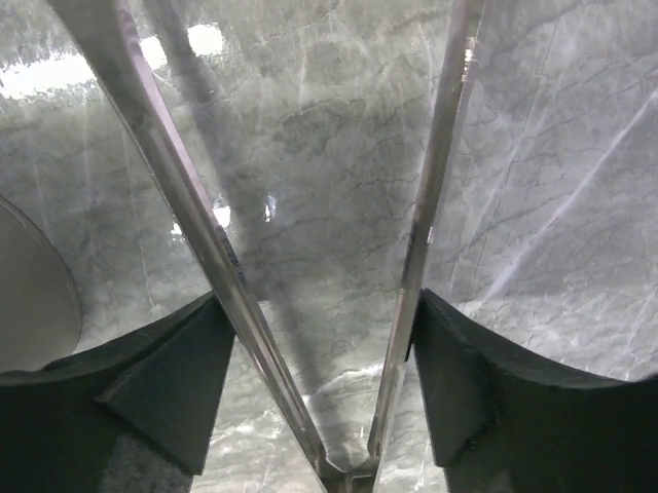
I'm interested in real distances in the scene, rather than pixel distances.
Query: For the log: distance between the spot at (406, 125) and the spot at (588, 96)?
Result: Roughly 2.1 in.
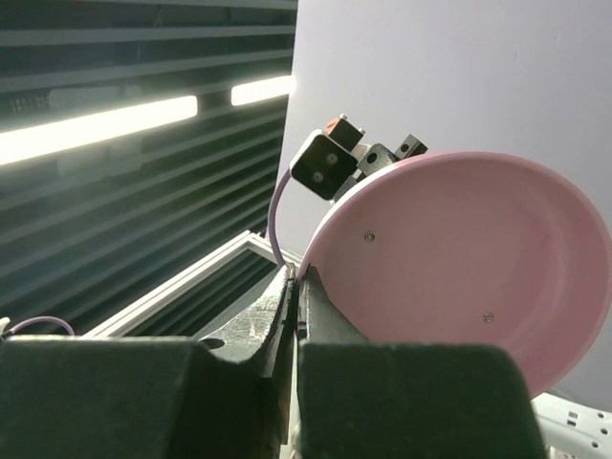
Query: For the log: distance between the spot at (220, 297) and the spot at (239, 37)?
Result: Roughly 88.4 in.
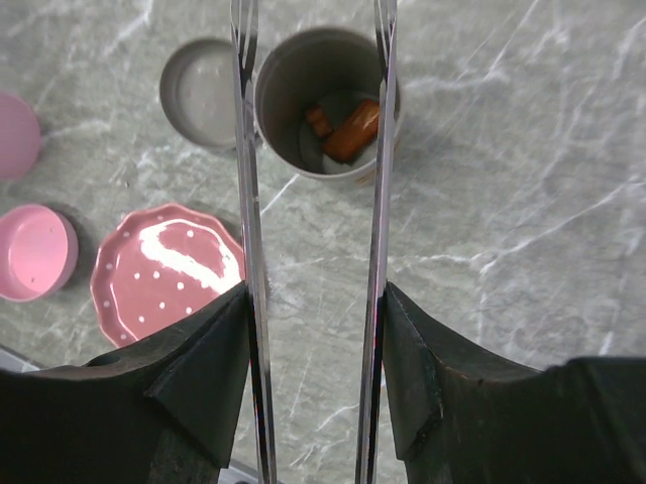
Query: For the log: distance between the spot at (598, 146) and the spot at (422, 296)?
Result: Roughly 9.1 in.
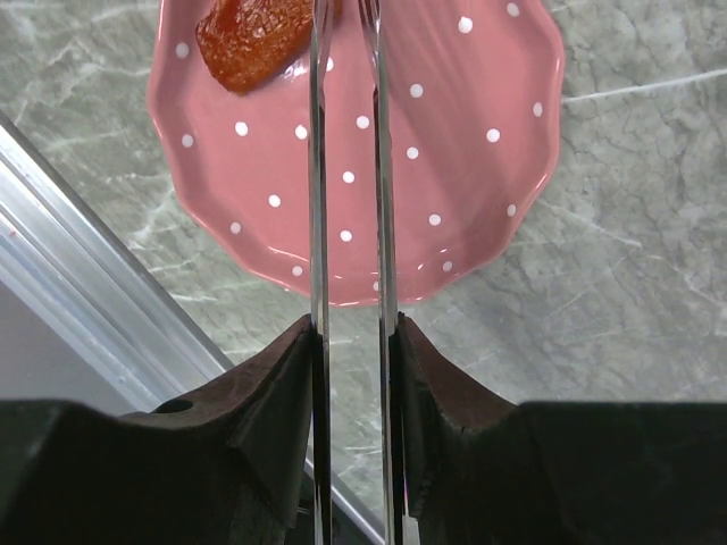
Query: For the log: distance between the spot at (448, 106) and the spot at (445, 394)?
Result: Roughly 6.7 in.
